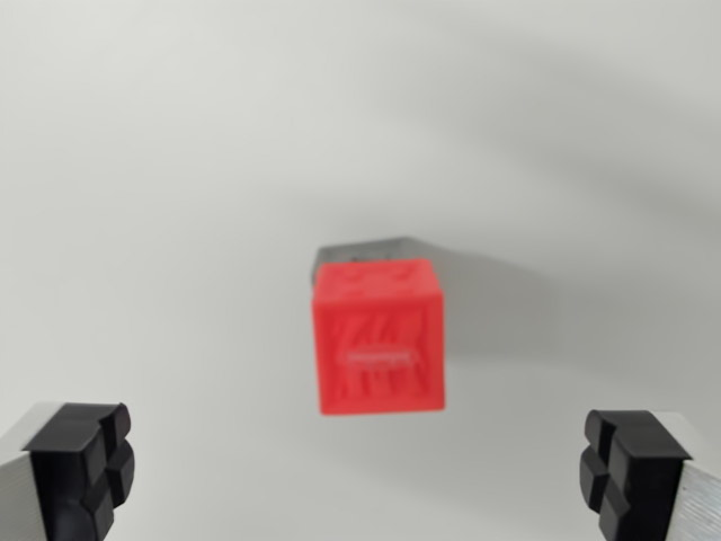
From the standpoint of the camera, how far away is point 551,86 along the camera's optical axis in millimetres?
307

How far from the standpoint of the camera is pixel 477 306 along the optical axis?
1.120 ft

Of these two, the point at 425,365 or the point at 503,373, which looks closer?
the point at 425,365

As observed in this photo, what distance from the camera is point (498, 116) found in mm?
311

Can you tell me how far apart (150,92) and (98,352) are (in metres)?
0.158

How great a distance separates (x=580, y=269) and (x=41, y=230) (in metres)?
0.312

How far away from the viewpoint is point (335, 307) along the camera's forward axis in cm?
23.2

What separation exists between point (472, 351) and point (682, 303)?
0.127 m

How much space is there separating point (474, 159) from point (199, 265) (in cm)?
16.9

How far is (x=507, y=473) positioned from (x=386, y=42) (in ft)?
0.904

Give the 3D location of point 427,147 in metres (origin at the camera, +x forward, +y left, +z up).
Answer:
(0.315, -0.032, 0.069)

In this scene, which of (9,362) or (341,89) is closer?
(341,89)

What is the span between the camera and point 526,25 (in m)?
0.298

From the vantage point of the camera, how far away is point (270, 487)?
377 millimetres

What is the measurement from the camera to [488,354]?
351 mm

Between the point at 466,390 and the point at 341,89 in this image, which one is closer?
the point at 341,89

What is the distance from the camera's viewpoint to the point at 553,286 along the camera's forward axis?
338 millimetres

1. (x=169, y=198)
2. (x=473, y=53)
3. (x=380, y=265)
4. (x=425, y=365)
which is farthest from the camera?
(x=169, y=198)

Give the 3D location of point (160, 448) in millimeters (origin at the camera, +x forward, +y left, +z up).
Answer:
(368, 134, -113)

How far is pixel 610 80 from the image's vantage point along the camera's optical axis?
306mm

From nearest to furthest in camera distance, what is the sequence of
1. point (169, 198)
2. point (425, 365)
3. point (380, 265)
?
point (425, 365) < point (380, 265) < point (169, 198)

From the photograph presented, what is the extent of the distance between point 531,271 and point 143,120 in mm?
233

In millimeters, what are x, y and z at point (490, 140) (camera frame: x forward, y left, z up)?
(314, -66, 72)
